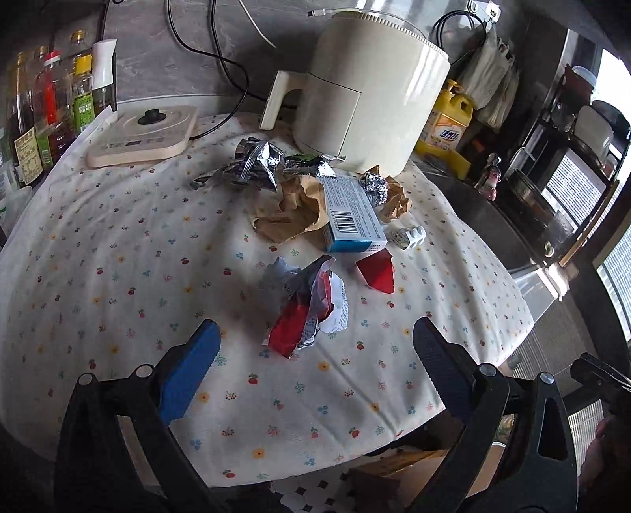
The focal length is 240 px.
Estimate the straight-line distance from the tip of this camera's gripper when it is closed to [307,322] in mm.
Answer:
9

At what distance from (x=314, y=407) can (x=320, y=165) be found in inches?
9.76

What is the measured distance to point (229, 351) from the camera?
0.150 meters

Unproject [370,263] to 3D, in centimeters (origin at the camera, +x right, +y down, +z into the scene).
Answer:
(5.3, 1.1, 23.0)

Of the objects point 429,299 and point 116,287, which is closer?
point 116,287

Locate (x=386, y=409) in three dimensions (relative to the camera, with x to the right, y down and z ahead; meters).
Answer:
(0.054, 0.118, 0.149)

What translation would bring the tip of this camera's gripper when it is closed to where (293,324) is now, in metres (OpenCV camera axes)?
(-0.012, 0.007, 0.006)

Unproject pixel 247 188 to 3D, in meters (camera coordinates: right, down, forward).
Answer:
(-0.078, -0.075, 0.267)

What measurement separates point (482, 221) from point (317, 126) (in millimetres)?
557

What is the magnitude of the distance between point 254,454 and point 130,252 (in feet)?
0.646

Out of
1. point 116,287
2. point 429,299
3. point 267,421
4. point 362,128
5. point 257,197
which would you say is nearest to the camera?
point 267,421

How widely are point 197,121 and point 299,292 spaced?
0.423 m

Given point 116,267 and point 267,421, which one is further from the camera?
point 116,267

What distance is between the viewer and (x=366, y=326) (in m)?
0.198

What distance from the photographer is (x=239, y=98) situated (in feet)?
1.395

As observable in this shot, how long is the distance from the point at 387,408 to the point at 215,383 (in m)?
0.125

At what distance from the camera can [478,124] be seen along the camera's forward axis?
1.867 feet

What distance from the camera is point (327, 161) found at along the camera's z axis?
29.8 centimetres

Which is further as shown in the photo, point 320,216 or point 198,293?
point 320,216

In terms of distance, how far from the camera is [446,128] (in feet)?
1.750

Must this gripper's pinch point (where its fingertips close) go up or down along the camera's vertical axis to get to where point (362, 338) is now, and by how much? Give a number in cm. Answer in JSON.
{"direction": "down", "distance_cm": 3.6}

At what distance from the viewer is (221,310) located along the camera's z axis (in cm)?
16.8

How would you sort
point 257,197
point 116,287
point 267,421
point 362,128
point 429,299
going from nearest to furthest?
point 267,421 → point 116,287 → point 429,299 → point 257,197 → point 362,128

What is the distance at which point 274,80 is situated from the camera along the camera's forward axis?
0.310 m

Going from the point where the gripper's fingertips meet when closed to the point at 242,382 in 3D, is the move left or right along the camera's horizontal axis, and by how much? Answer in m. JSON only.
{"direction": "left", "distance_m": 0.048}

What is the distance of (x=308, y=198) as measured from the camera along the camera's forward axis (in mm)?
203
